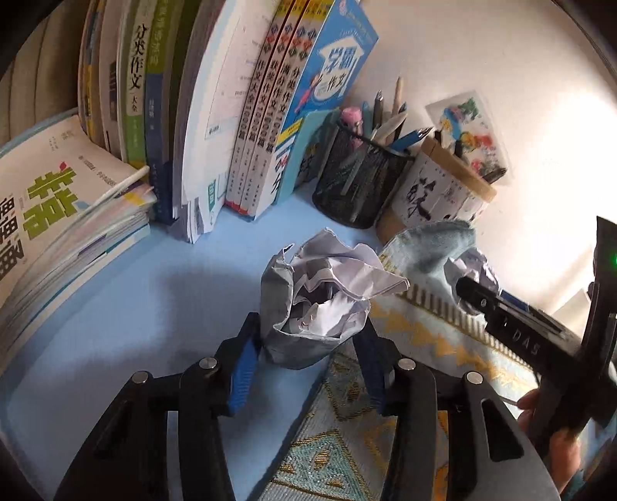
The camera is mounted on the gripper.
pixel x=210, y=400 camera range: 6.0cm
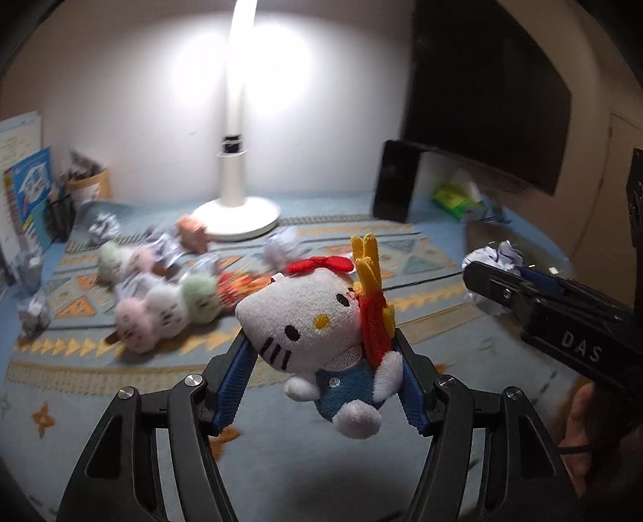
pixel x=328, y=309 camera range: 9.3cm
